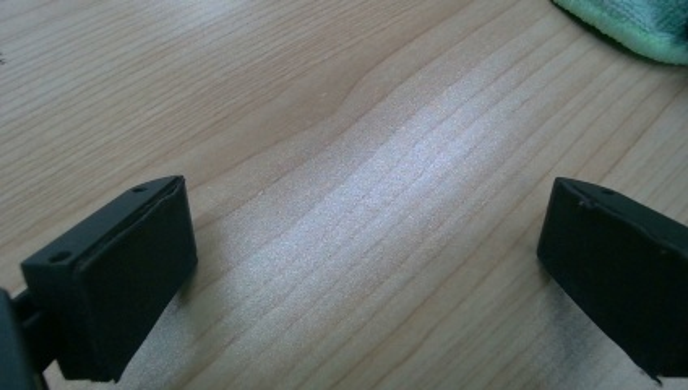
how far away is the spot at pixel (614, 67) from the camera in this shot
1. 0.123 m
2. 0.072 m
1. 0.123 m
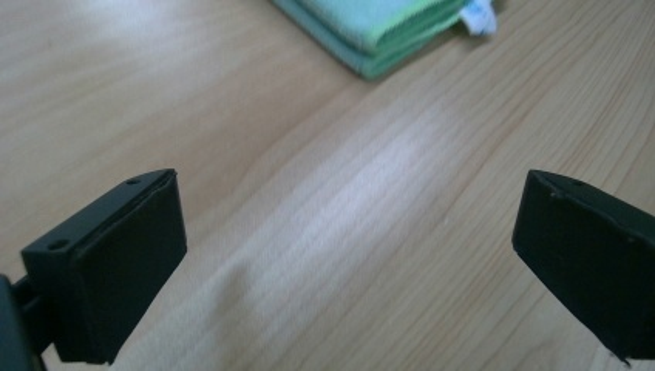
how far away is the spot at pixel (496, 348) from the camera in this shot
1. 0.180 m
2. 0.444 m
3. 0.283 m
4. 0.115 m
4. 0.115 m
